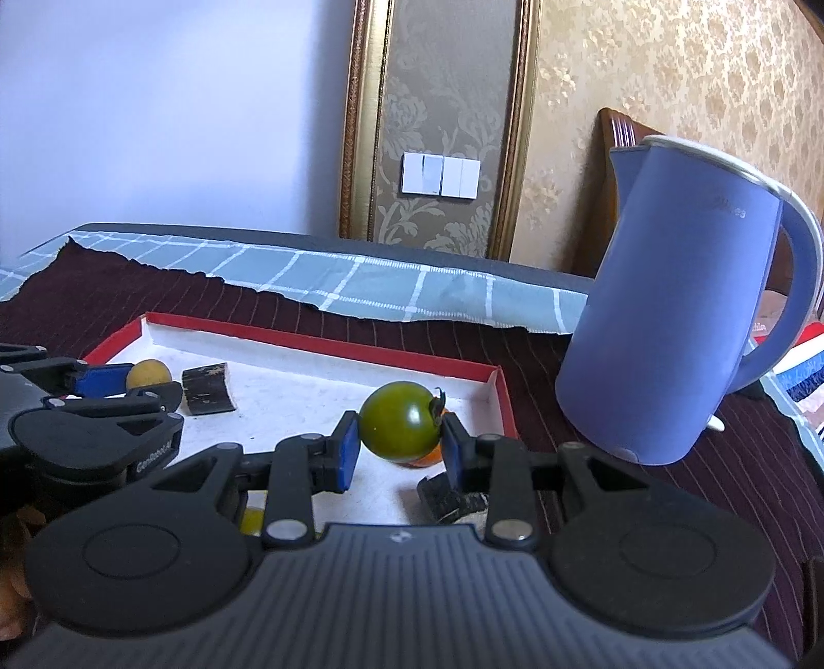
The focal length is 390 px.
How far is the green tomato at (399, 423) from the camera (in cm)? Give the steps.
Actual size ≈ 3.0 cm
Edges: (394, 464), (406, 381)
Size in the image = sqrt((406 - 394)^2 + (464 - 381)^2) = 84 px
Depth = focal length * actual size / size in the image = 390 * 3.0 / 84 = 13.9 cm
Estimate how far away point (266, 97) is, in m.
0.74
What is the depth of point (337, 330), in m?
0.37
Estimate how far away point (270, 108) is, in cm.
75.3
